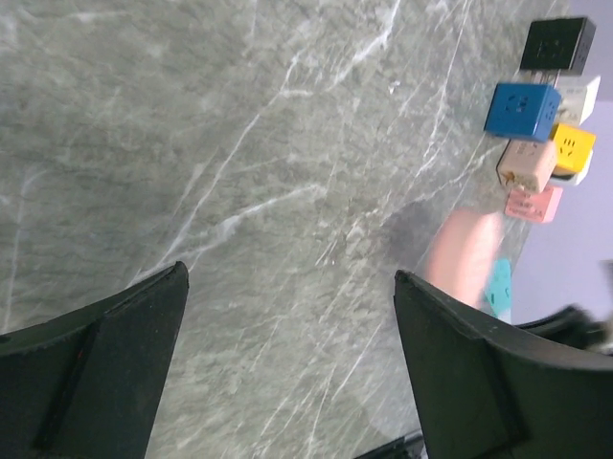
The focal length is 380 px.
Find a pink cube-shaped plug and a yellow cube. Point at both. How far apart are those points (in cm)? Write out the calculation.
Pink cube-shaped plug: at (527, 164), depth ≈ 50.4 cm
Yellow cube: at (573, 142), depth ≈ 54.8 cm
Offset across the image ≈ 10.4 cm
Depth offset = 54.8 − 50.4 = 4.4 cm
Straight-line distance = √(offset across the image² + depth offset²) = √(10.4² + 4.4²) = 11.3 cm
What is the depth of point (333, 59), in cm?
26.5
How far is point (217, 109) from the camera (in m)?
0.22
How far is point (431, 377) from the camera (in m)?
0.10
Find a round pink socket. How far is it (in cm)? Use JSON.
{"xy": [465, 246], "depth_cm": 31.0}
